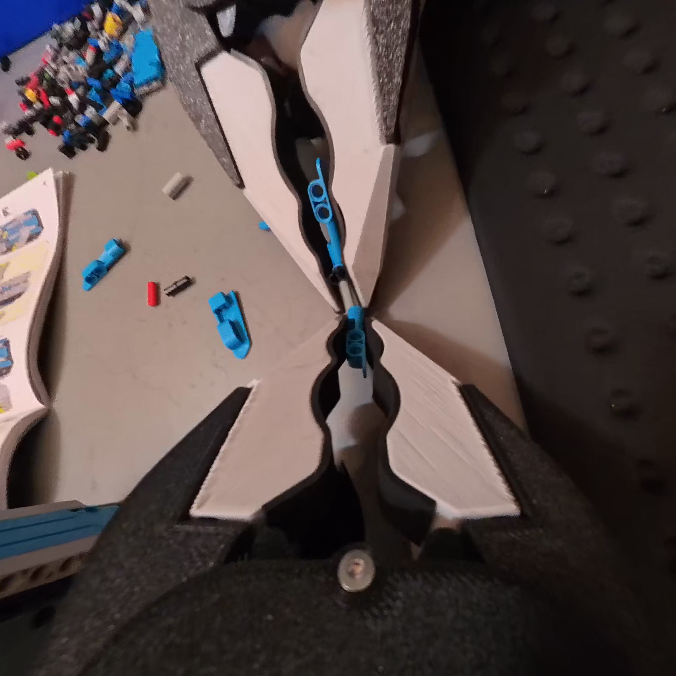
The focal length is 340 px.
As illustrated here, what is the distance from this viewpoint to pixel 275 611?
4.6 centimetres

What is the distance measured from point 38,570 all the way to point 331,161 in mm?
164

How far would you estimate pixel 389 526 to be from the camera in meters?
0.131

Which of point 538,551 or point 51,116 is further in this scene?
point 51,116

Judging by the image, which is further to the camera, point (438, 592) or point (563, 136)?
point (563, 136)

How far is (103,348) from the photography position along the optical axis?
0.216m

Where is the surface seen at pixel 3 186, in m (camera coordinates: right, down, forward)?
(-0.280, -0.126, 0.311)

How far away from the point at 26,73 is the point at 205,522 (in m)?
0.492

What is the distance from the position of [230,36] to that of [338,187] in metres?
0.060

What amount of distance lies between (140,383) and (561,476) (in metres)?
0.206

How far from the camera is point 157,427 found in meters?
0.185

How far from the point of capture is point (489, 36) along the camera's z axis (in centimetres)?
16.1

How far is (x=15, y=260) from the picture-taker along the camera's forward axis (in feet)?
0.870

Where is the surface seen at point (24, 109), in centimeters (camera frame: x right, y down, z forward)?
(-27.8, -20.3, 33.2)

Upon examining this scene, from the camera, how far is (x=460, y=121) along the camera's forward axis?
16.2 cm

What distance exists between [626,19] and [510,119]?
0.197 ft

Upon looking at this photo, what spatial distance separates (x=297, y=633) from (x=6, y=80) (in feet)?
1.765

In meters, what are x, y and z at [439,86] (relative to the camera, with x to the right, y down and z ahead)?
(0.055, -0.132, 0.180)

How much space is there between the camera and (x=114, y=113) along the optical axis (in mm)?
277

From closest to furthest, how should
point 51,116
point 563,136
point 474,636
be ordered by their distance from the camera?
point 474,636 → point 563,136 → point 51,116

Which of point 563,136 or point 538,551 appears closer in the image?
point 538,551

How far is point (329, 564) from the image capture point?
0.051 meters

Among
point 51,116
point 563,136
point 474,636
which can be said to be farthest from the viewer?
point 51,116
